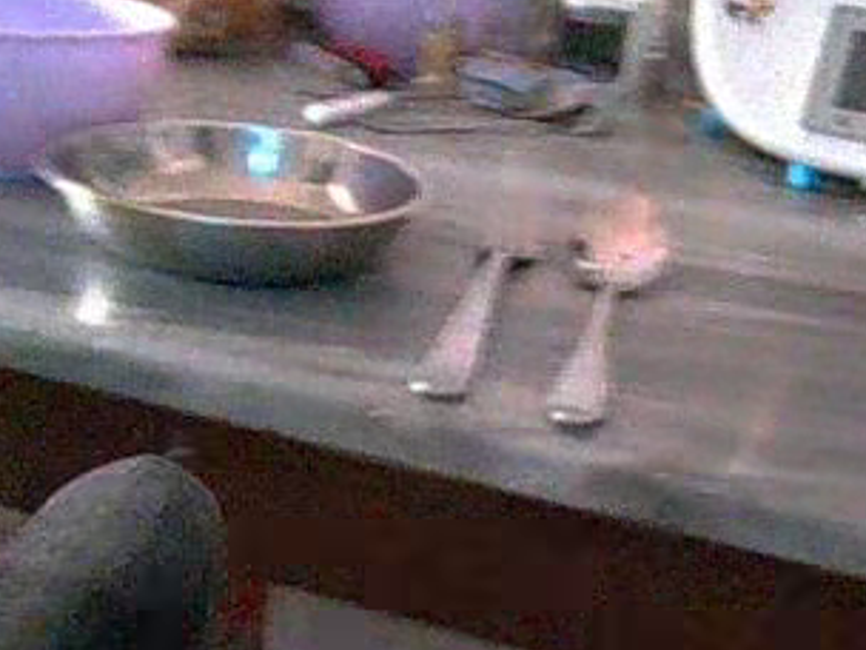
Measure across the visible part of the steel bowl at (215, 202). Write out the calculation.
Actual size ~ 13.0 cm
Opposite edges: (64, 202), (417, 202)
Size in pixels = 417 - 64 = 353 px
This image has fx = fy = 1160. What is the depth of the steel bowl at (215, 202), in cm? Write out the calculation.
Depth = focal length * actual size / size in pixels = 1160 * 13.0 / 353 = 42.7 cm
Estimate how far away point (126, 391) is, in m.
0.356
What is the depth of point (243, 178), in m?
0.476
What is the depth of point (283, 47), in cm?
83.6
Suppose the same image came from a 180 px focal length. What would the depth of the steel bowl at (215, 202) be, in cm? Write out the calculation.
Depth = focal length * actual size / size in pixels = 180 * 13.0 / 353 = 6.6 cm
